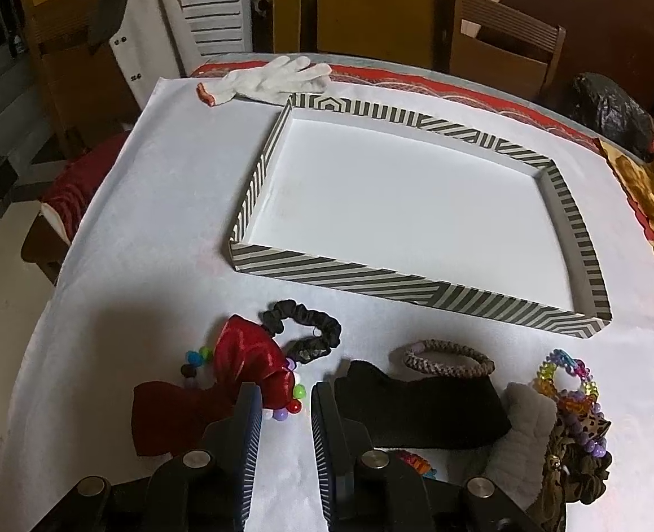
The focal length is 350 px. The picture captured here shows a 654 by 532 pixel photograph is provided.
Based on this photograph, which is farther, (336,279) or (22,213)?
(22,213)

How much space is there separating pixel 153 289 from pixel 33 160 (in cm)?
217.7

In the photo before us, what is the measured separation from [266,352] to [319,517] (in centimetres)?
10.8

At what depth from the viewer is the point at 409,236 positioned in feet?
0.971

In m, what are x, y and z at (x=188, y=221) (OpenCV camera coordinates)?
(-0.119, -0.041, 0.284)

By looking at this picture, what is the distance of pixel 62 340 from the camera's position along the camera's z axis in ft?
0.681

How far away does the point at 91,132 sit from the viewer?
0.843m

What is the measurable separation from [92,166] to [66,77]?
0.299 metres

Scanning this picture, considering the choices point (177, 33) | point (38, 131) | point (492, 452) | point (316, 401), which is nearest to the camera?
point (316, 401)

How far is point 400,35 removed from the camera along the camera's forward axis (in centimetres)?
81.7

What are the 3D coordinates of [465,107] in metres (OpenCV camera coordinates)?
(0.222, -0.252, 0.476)

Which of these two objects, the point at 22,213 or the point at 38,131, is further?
the point at 38,131

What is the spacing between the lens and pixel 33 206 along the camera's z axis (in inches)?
50.59

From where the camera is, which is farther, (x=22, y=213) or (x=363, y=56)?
(x=22, y=213)

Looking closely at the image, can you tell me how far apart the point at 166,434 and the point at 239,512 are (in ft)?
0.456

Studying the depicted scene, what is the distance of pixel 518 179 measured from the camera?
0.374 metres

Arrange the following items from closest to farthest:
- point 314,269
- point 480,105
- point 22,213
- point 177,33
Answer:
point 314,269 → point 480,105 → point 177,33 → point 22,213

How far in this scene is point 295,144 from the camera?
0.354m

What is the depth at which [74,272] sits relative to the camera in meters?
0.244

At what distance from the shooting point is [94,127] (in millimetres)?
832

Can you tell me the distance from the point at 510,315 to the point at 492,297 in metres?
0.035

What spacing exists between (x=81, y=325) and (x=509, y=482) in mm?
320

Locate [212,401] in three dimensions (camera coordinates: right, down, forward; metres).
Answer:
(-0.064, 0.076, 0.178)
